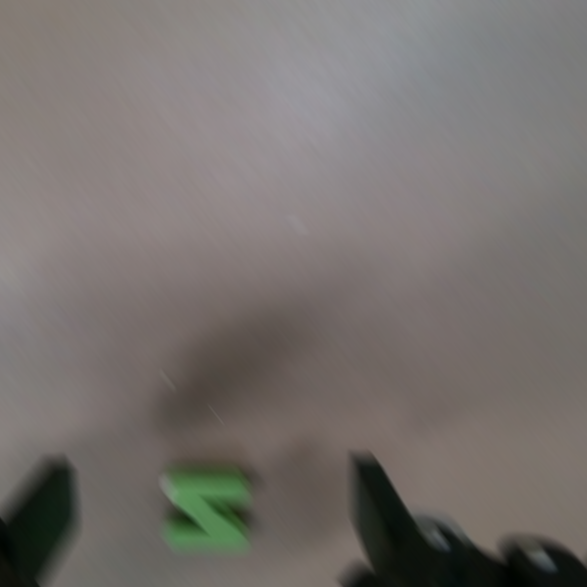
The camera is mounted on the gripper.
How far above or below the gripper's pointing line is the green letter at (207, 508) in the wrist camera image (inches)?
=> 0.9 inches down in the wrist view.
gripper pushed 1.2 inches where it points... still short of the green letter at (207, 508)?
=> Nope
